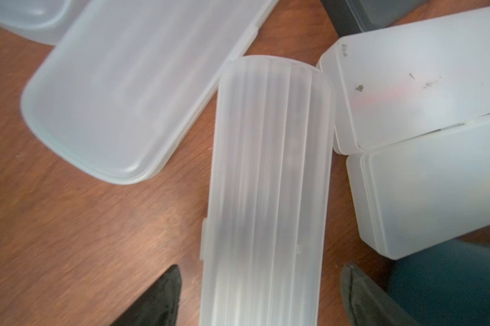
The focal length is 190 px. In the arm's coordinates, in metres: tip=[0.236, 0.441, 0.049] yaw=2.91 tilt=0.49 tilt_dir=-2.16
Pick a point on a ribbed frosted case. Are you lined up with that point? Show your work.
Ribbed frosted case: at (266, 190)
Spot straight below the gripper: (254, 245)
Gap right in the image ≈ 0.003 m
Gap up in the image ≈ 0.038 m
Image right, in the arm's axes = (cos(yaw), sin(yaw)) = (cos(2.91), sin(2.91)) = (-0.973, 0.230)
Image up, in the arm's axes = (-sin(yaw), cos(yaw)) = (-0.230, -0.973)
Move = gap right · image right + gap up · image up = 0.003 · (-0.973, 0.230) + 0.038 · (-0.230, -0.973) = (-0.012, -0.036) m
Target = tip + move = (0.236, 0.441) + (-0.012, -0.036) = (0.224, 0.405) m
Distance to move = √((-0.012)² + (-0.036)²) = 0.038 m
Lined up (within 0.02 m)? 0.038 ≥ 0.02, so no
